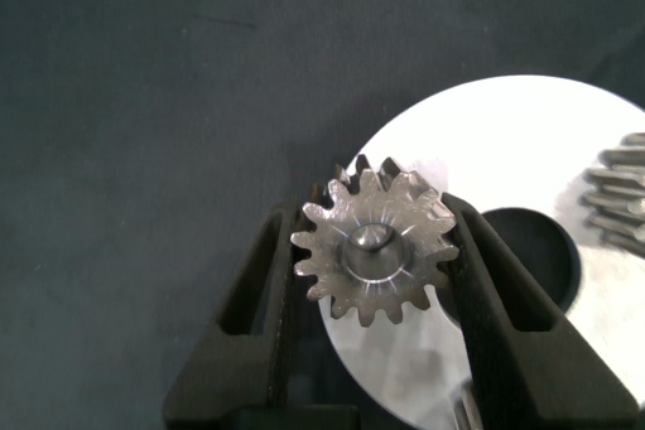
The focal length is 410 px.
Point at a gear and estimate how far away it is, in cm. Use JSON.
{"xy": [376, 245], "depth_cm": 10.4}
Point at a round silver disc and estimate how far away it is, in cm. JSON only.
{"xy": [502, 139], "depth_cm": 13.2}
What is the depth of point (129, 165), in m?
0.163
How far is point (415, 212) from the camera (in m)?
0.099
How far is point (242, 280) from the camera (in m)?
0.089
